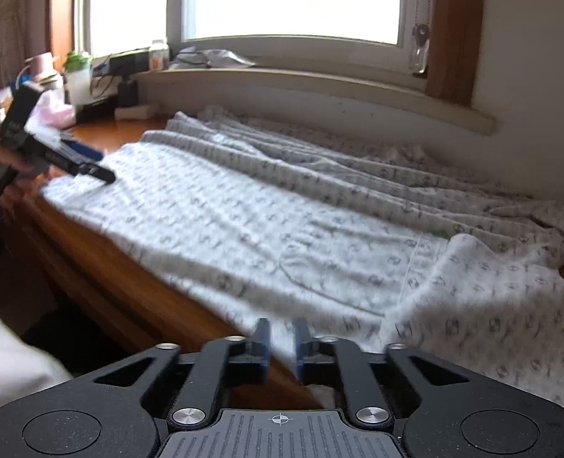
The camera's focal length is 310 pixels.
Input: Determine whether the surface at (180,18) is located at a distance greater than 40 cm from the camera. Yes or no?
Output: yes
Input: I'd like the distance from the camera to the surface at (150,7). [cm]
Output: ~75.2 cm
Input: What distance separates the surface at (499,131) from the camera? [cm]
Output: ~37.0 cm
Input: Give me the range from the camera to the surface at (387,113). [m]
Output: ~0.461 m
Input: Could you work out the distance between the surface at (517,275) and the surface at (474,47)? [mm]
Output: ~339 mm
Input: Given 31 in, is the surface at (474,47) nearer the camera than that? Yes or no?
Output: yes
